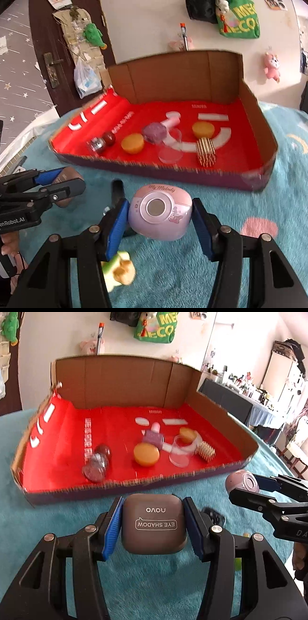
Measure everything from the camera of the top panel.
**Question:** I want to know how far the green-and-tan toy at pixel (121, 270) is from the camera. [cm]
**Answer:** 8.8 cm

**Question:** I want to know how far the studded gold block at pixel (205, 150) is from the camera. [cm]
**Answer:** 17.8 cm

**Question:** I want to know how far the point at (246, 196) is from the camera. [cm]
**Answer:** 14.1 cm

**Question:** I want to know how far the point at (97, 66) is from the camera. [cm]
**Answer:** 96.0 cm

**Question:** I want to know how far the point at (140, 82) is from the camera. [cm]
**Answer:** 36.4 cm

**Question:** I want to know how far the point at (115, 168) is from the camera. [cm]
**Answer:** 19.6 cm

